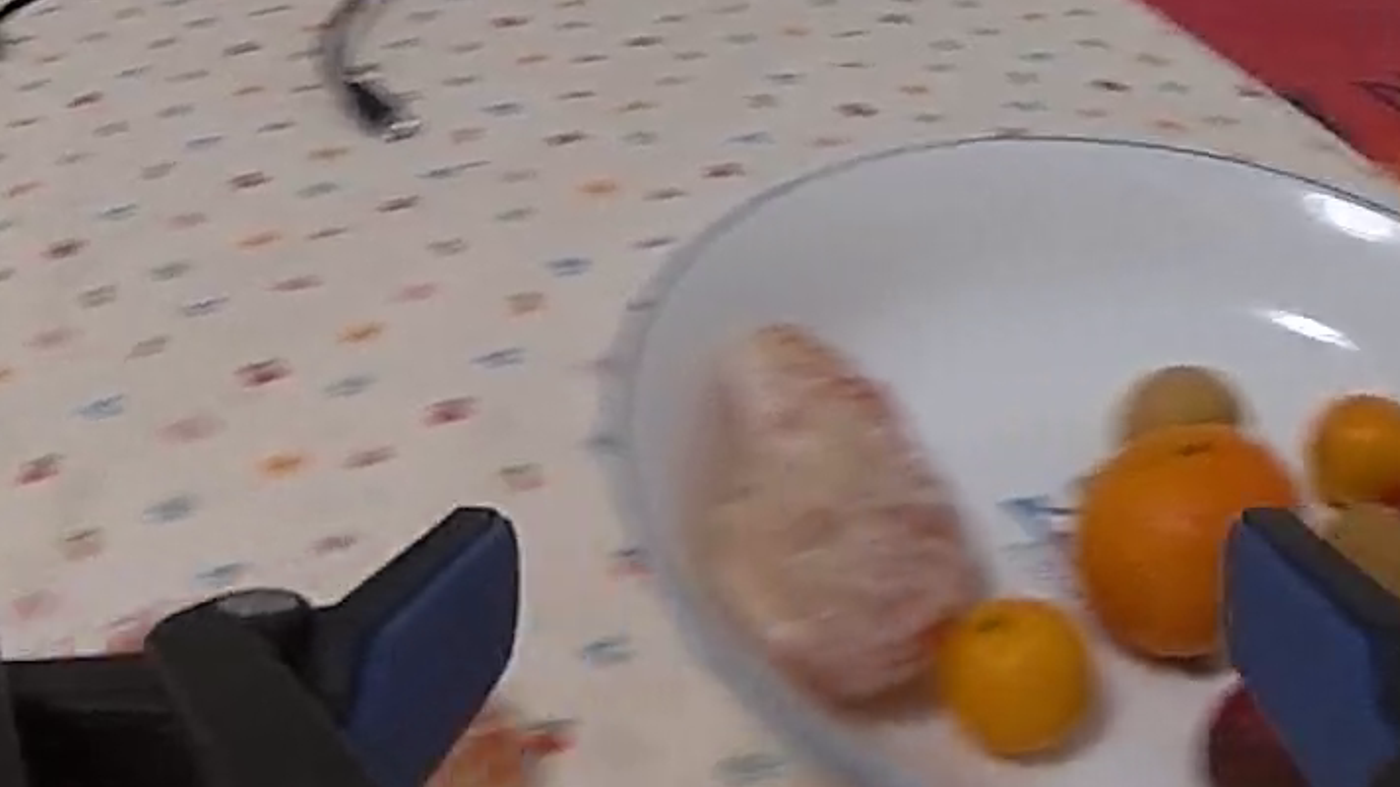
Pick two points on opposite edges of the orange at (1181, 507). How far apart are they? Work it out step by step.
Actual span: about 4.1 cm
Opposite edges: (1115, 639), (1223, 427)
Span in pixels = sqrt((1223 - 1115)^2 + (639 - 427)^2) = 238 px
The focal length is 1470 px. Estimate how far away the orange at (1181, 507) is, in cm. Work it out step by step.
Depth = focal length * actual span / span in pixels = 1470 * 4.1 / 238 = 25.3 cm
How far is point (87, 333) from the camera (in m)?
0.300
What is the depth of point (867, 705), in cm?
22.2
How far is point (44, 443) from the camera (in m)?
0.266
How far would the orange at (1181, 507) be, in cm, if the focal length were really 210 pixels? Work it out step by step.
Depth = focal length * actual span / span in pixels = 210 * 4.1 / 238 = 3.6 cm
